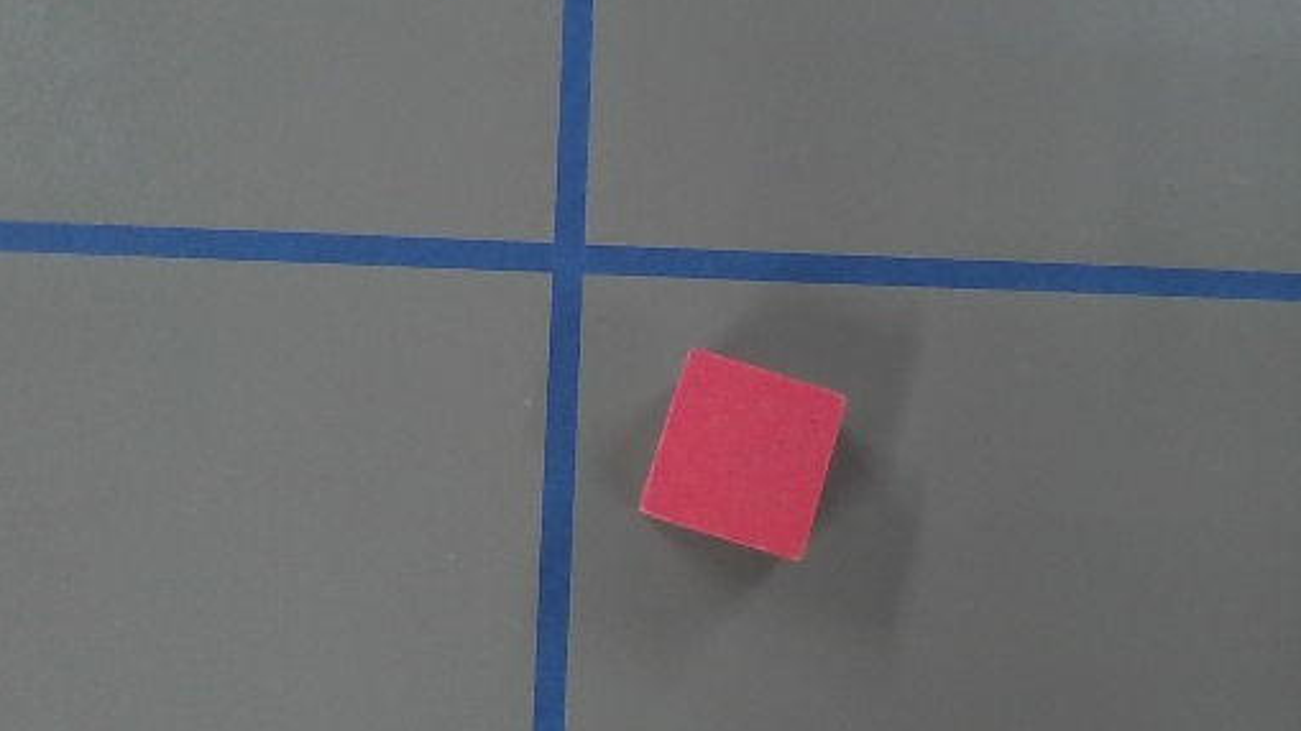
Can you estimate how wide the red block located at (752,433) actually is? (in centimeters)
Roughly 4.8 centimeters

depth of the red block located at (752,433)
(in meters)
Roughly 0.345 meters

